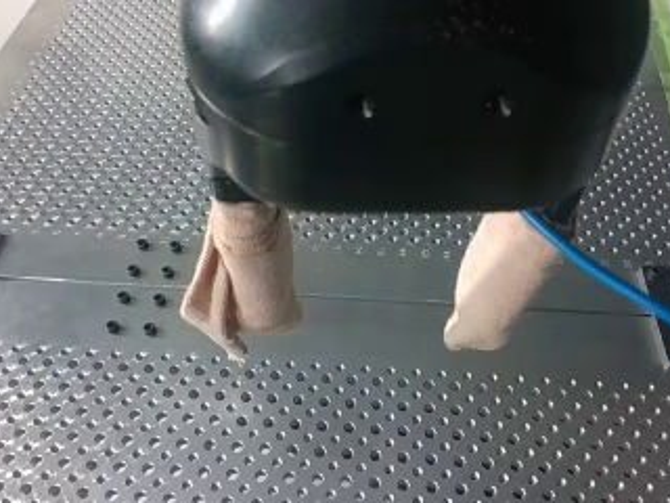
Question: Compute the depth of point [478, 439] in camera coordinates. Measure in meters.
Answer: 0.463 metres

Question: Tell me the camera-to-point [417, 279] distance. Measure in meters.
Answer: 0.562 metres

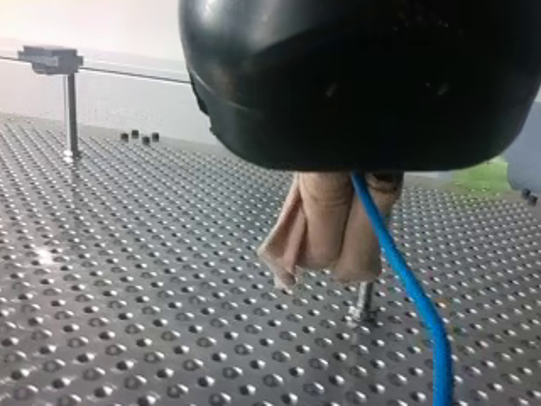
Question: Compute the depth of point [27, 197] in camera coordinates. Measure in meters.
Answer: 0.458 metres

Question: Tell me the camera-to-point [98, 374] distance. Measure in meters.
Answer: 0.246 metres

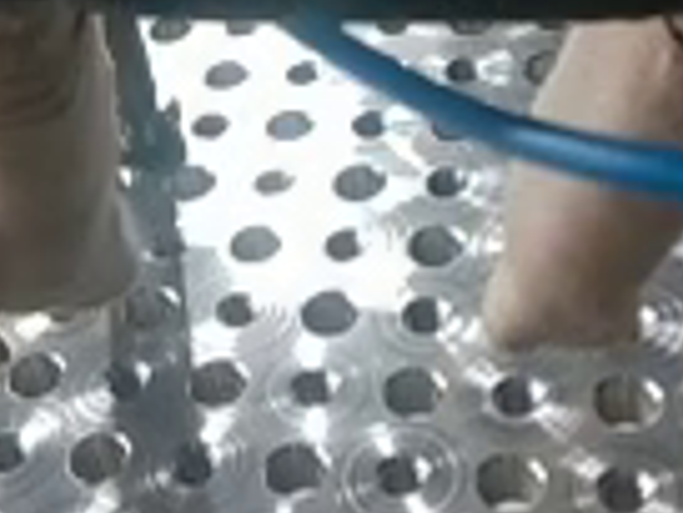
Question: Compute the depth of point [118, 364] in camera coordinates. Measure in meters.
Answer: 0.223 metres

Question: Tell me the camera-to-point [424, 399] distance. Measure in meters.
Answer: 0.211 metres

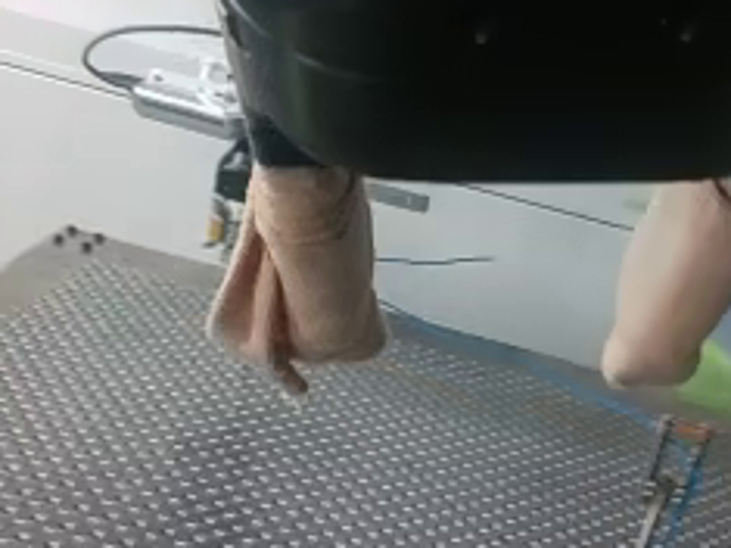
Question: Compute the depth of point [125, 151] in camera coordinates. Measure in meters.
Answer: 1.464 metres

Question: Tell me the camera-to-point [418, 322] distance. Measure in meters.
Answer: 1.015 metres

